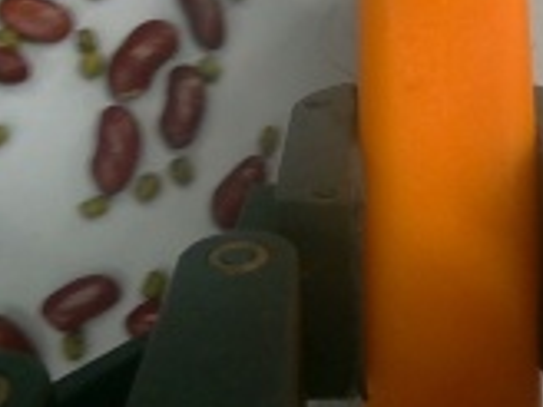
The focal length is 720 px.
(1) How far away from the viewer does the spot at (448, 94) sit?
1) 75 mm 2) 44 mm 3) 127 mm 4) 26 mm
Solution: 1
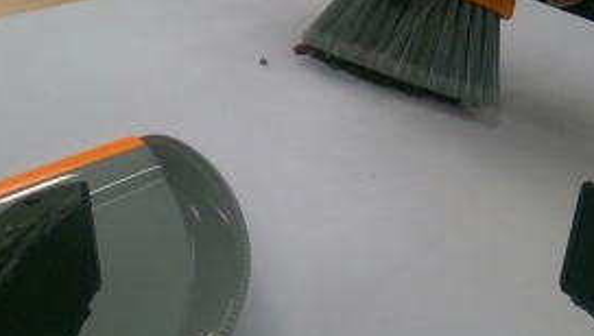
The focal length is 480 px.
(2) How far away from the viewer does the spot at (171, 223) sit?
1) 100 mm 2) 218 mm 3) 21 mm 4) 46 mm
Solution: 2
